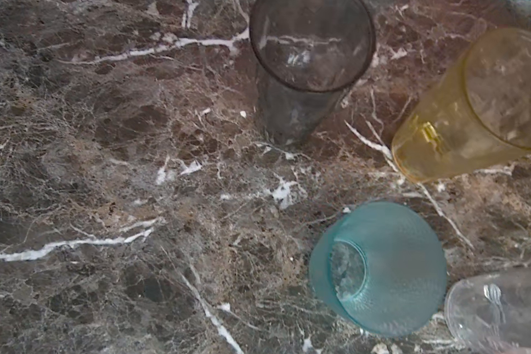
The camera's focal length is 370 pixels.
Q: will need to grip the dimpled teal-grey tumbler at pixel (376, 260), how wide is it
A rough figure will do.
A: Around 8 cm
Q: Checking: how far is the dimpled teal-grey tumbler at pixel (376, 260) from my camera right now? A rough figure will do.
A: Around 24 cm
